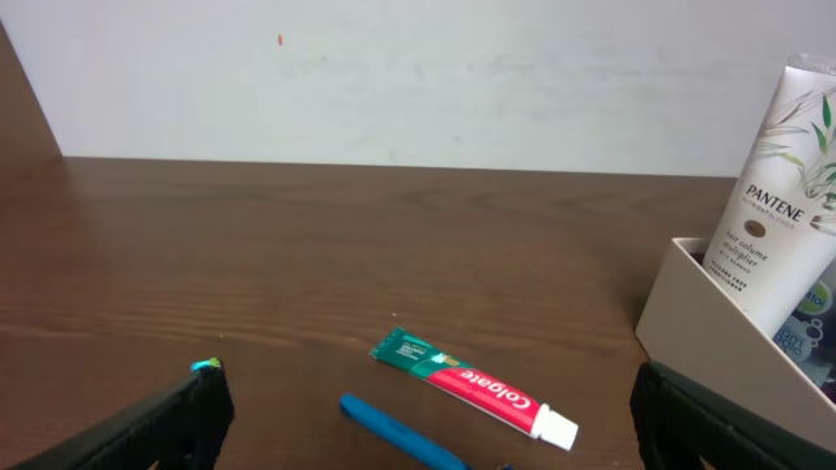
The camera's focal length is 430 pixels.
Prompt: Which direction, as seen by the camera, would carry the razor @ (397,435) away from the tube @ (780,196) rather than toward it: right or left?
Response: Left.

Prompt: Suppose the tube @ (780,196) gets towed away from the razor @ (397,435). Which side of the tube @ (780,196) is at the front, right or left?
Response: Right.

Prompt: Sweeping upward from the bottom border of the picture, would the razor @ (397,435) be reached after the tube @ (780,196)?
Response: No.

